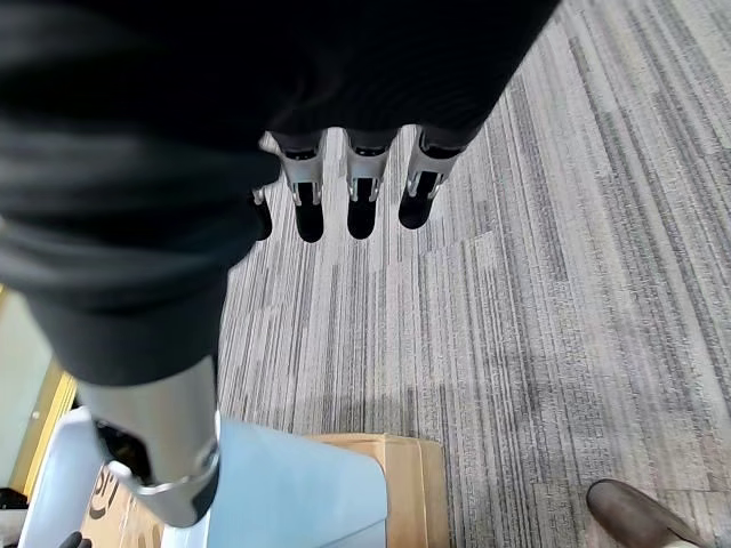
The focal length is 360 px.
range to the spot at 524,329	615 mm
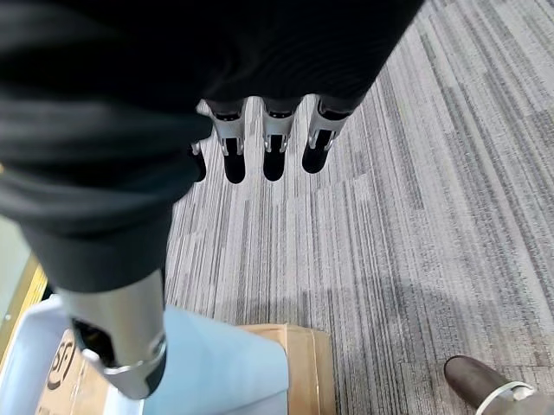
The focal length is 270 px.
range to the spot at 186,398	266 mm
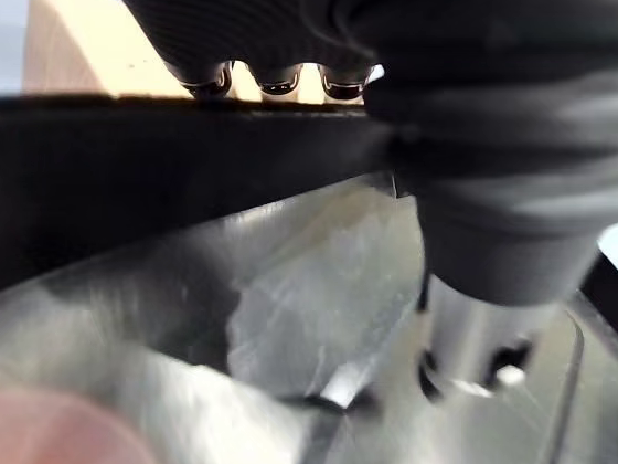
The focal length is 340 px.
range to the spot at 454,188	61 mm
